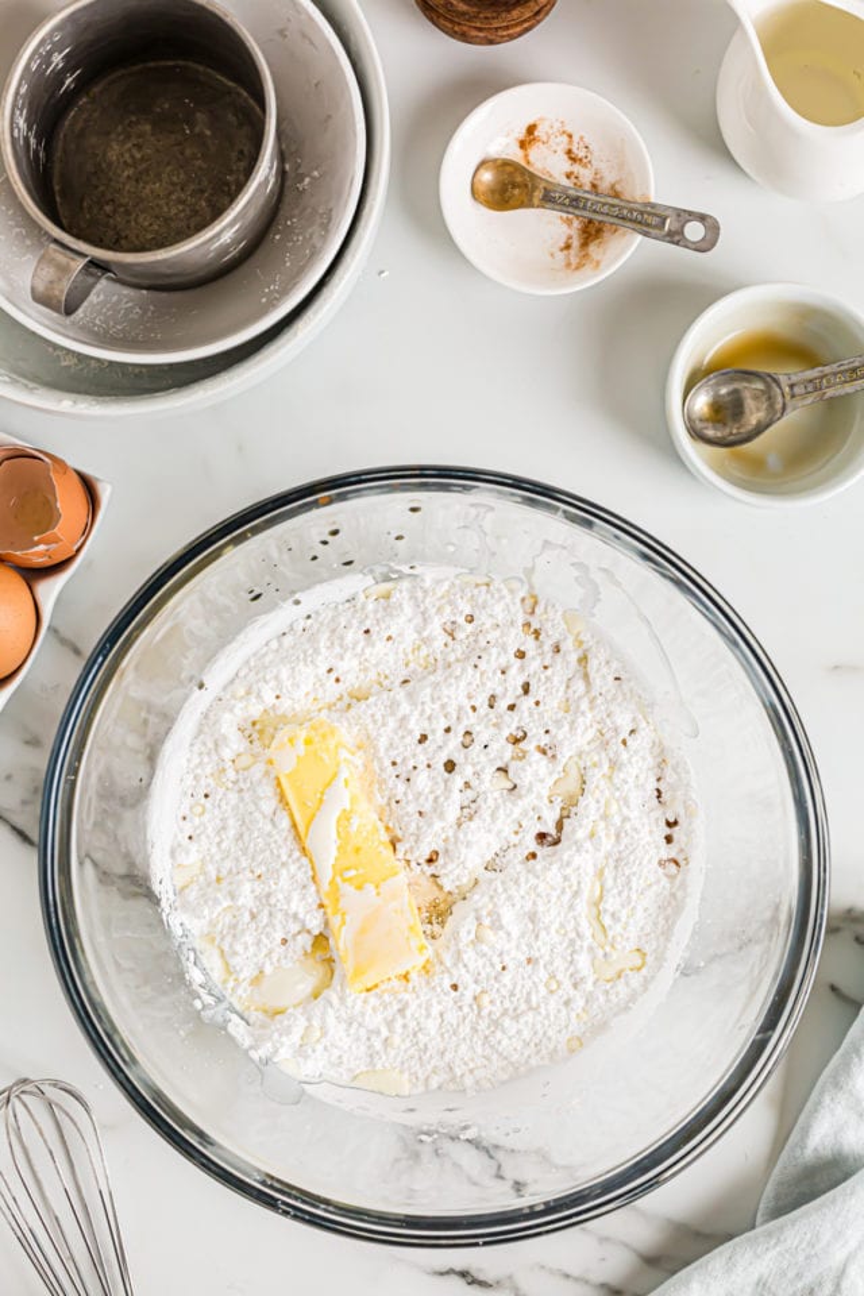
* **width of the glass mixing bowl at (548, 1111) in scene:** 272 mm.
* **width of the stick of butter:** 28 mm.
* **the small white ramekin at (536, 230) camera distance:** 621 mm.
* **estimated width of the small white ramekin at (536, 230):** 75 mm.
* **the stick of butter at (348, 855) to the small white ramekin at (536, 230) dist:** 233 mm.
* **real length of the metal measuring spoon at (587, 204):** 88 mm.
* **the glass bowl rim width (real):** 270 mm.
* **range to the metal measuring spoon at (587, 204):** 598 mm.
